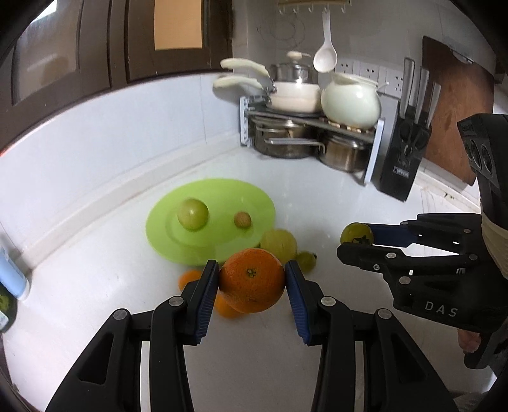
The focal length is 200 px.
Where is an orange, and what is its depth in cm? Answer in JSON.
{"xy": [251, 278], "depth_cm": 10.3}
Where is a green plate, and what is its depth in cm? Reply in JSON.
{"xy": [226, 198], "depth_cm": 37.2}
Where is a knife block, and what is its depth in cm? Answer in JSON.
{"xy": [410, 138], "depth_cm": 28.6}
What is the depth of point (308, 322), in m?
0.07
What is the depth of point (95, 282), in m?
0.22
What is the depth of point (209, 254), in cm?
26.0
